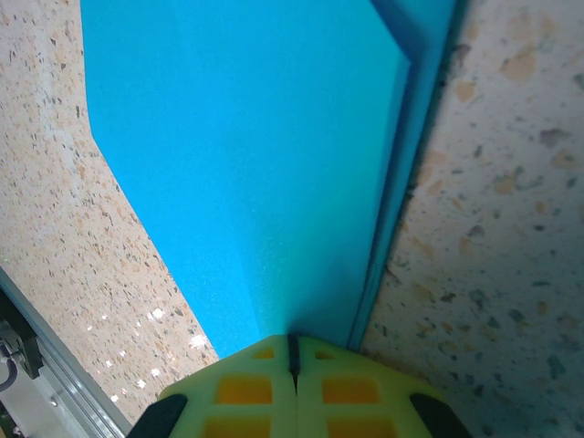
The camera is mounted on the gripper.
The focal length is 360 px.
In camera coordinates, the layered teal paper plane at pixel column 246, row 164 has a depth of 0.077 m.
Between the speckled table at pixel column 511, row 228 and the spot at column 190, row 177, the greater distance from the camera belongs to the spot at column 190, row 177.
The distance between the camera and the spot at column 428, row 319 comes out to 0.067 m.
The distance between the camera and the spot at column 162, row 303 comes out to 0.132 m.
